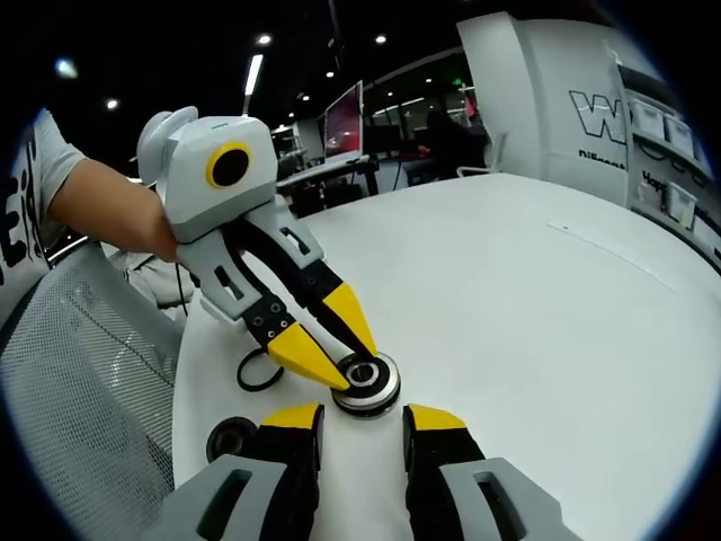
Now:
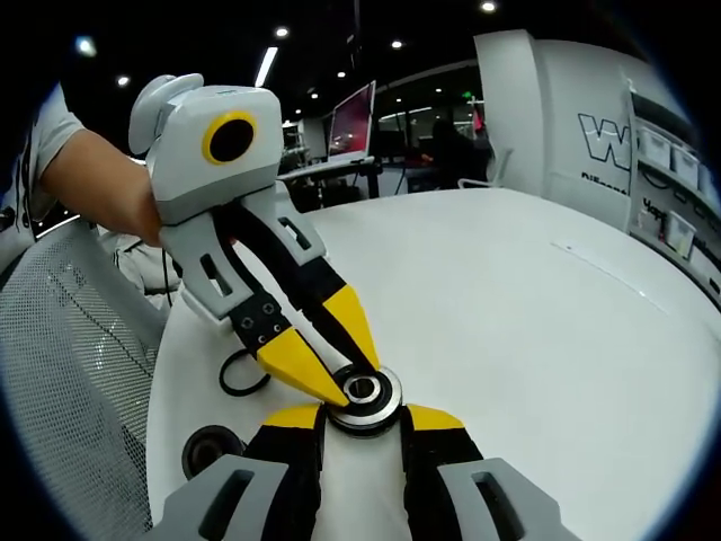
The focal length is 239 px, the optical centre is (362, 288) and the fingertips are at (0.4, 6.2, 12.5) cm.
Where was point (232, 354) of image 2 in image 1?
[249, 353]
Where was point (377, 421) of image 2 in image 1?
[377, 401]
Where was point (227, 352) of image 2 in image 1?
[243, 351]
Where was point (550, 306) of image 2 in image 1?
[547, 287]
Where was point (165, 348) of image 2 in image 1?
[184, 352]
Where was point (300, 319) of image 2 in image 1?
[305, 315]
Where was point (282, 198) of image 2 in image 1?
[282, 210]
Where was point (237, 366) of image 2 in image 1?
[253, 364]
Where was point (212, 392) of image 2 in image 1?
[231, 390]
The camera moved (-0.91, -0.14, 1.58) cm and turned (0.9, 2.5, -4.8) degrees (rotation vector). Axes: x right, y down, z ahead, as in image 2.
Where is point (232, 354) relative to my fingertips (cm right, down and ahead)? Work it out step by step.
Same point in image 1: (249, 353)
Lens distortion: too large to triangulate
Estimated depth ≈ 16.3 cm
Right of the camera ≈ -10.2 cm
Down from the camera ≈ 5.2 cm
Offset = (right, down, depth) − fingertips = (-10.2, 5.2, 16.3) − (0.4, 6.2, 12.5) = (-10.6, -1.0, 3.8) cm
Is that point where the fingertips would close? no
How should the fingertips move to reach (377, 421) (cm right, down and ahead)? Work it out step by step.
Same point in image 1: (377, 401)
Lens distortion: too large to triangulate
Estimated depth ≈ 10.2 cm
Right of the camera ≈ 0.7 cm
Down from the camera ≈ 6.4 cm
Offset = (right, down, depth) − fingertips = (0.7, 6.4, 10.2) − (0.4, 6.2, 12.5) = (0.3, 0.2, -2.3) cm
Is that point where the fingertips would close? yes
